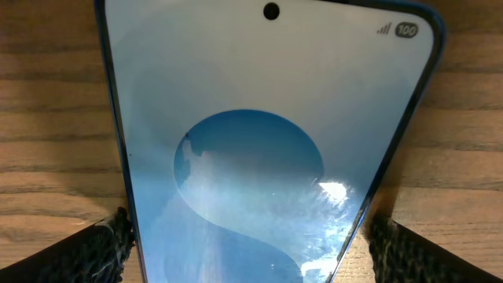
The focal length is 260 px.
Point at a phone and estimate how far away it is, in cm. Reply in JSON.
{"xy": [266, 90], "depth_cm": 6.1}
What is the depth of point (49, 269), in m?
0.062
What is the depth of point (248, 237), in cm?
8.9
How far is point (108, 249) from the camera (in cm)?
8.6
